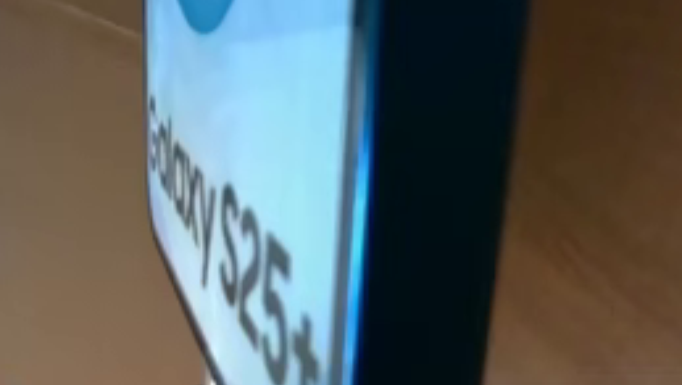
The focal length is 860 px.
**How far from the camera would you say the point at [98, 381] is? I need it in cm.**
99.8 cm

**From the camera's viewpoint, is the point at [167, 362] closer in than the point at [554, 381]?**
no

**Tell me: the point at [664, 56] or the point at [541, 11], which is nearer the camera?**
the point at [664, 56]

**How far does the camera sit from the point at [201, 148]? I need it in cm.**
6.6 cm

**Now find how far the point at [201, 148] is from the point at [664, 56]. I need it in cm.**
59.6 cm

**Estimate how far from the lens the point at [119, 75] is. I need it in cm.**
94.5 cm

